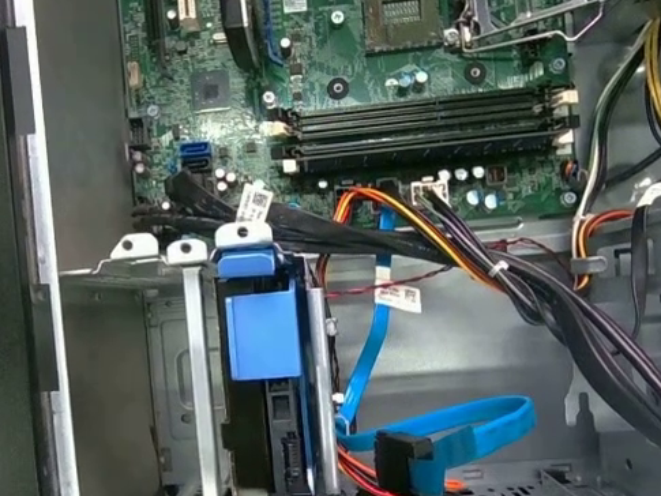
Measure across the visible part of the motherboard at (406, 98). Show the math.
Physical size ≈ 24.1 cm
Edges: (127, 98), (575, 98)
Apparent size = 575 − 127 = 448 px
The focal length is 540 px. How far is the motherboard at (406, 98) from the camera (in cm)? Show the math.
Distance from the camera = focal length × physical size / apparent size = 540 × 24.1 / 448 = 29.0 cm
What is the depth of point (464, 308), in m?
0.315
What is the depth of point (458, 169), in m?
0.286
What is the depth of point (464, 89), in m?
0.296
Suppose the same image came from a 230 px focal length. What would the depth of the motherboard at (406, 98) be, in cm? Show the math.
Distance from the camera = focal length × physical size / apparent size = 230 × 24.1 / 448 = 12.4 cm
